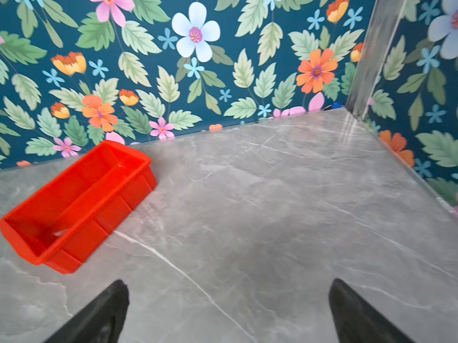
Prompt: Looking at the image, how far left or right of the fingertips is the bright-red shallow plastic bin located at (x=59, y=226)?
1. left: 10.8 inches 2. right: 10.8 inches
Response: 1

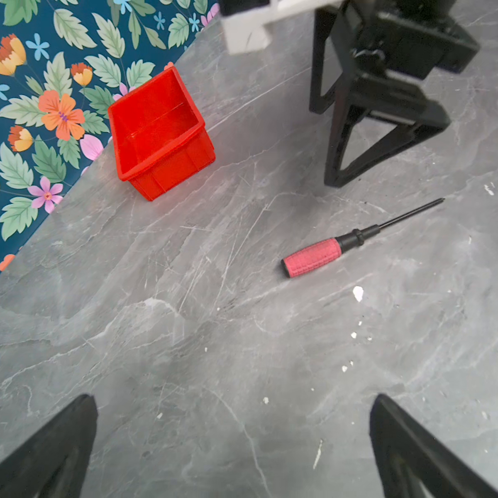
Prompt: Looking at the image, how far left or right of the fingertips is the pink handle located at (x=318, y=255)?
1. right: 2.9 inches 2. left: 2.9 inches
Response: 1

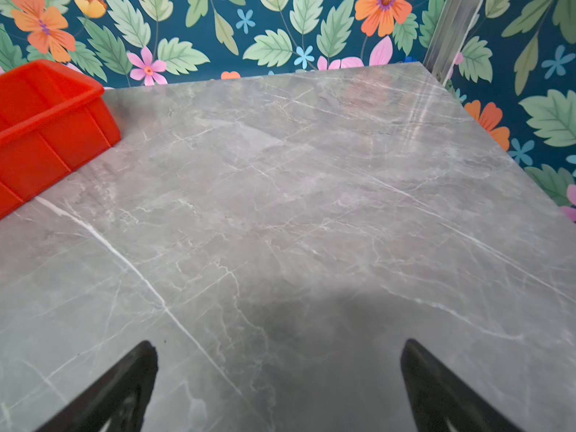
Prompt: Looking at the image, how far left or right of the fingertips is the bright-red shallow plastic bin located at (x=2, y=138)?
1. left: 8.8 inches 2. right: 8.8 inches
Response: 1

